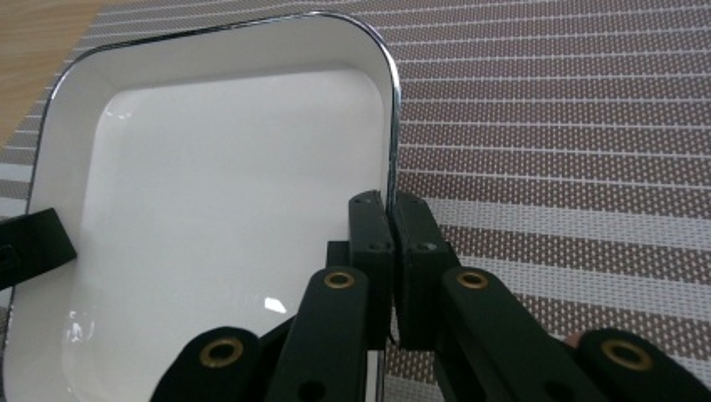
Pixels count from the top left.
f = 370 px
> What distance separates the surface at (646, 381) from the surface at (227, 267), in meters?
Approx. 0.126 m
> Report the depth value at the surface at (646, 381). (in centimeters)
Approx. 4.9 cm
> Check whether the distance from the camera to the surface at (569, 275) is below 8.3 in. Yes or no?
Yes
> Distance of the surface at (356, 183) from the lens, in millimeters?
Approx. 128 mm
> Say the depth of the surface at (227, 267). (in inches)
Approx. 5.5 in
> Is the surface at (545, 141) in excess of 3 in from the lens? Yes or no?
Yes
